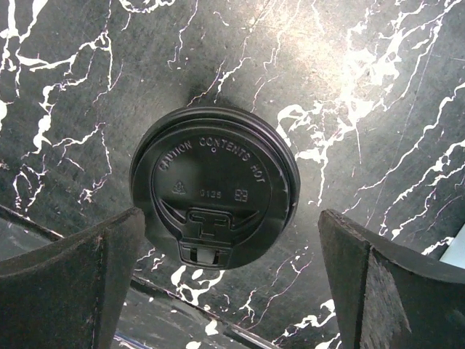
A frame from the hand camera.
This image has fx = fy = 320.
**Question:** I'd like to know the width of the black lid. In cm, please. Digits only.
**Answer:** 8.4

